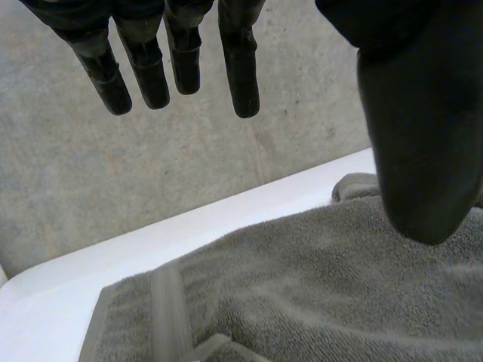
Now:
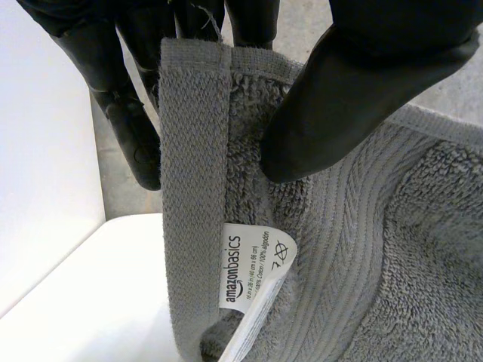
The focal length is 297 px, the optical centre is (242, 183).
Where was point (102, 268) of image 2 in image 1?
out of view
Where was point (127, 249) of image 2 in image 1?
[25, 306]
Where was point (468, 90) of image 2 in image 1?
[324, 65]
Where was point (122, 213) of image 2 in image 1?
[25, 266]
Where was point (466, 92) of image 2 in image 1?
[324, 67]
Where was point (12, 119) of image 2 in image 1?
out of view
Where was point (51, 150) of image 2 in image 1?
out of view
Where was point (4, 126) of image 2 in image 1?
out of view
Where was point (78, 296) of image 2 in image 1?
out of view
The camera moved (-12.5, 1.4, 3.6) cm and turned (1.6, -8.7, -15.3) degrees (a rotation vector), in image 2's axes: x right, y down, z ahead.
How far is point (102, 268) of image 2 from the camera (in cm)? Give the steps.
In image 1: out of view, so can't triangulate
Depth: about 40.3 cm
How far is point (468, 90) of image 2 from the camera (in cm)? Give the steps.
In image 1: (324, 65)
Lens distortion: small
Corrected for the turn = (324, 65) rotated by (-1.6, 8.7, 15.3) degrees = (403, 101)
Shift in x = 403 - 468 = -65 px
Pixels from centre = 403 - 242 = 161 px
Depth = (focal length * move right - pixels from centre * move ahead) / shift = (297 * (-12.5) - 161 * 3.6) / (-65) = (-3712.5 - 579.6) / (-65) = -4292.1 / (-65) = 66.0 cm
